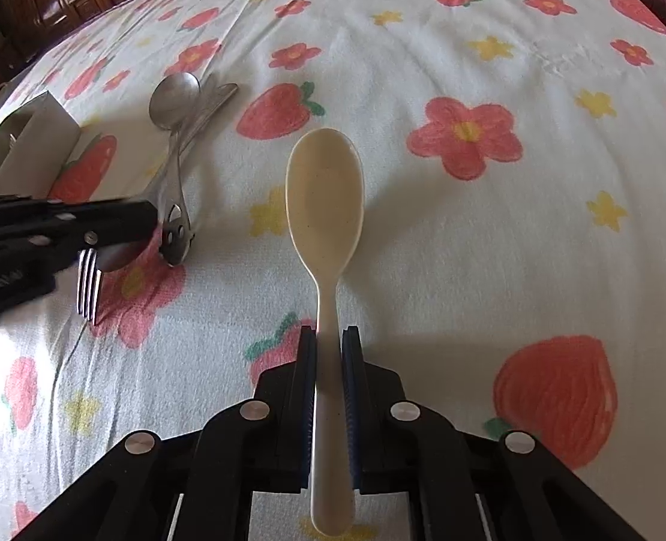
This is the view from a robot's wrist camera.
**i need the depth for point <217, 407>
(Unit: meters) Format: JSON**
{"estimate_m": 0.132}

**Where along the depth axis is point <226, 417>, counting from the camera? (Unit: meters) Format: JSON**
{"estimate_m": 0.076}

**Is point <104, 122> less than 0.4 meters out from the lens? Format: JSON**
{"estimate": true}

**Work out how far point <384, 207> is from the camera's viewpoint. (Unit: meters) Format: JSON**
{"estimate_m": 0.152}

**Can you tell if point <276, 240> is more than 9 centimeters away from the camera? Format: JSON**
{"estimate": true}

